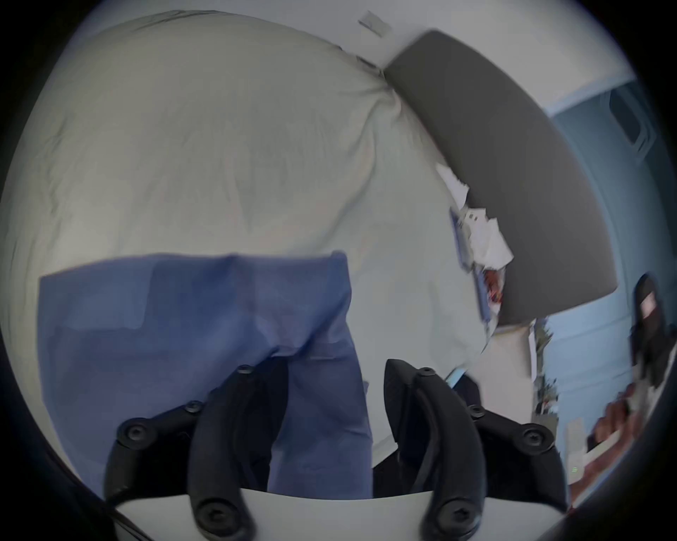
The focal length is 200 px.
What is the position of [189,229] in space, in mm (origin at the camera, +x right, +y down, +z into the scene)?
(-110, -31, 120)

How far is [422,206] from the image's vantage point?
1.155ft

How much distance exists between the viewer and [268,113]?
0.192 metres

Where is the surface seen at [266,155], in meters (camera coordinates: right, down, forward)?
(-0.075, -0.120, 0.177)

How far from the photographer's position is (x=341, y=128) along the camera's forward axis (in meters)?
0.271

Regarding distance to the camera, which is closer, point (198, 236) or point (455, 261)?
point (198, 236)

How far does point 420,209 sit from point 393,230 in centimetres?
12.2

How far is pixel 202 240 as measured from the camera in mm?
125

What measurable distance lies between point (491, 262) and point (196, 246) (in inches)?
27.95

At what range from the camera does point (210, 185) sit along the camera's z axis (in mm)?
136

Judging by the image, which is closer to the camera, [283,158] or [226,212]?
[226,212]

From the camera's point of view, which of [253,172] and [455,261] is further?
[455,261]

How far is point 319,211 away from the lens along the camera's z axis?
0.650 feet

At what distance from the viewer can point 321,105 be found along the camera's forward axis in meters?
0.261

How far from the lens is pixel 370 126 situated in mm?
335

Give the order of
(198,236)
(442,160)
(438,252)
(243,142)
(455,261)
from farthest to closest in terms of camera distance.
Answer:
(442,160) > (455,261) > (438,252) > (243,142) > (198,236)

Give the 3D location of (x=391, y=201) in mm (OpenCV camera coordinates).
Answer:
(80, -106, 286)

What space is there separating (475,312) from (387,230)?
337mm

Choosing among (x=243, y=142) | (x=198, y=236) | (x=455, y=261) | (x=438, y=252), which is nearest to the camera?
(x=198, y=236)

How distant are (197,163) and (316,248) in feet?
0.456

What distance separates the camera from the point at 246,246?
0.146 m

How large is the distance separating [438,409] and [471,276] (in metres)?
0.492

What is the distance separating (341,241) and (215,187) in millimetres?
132
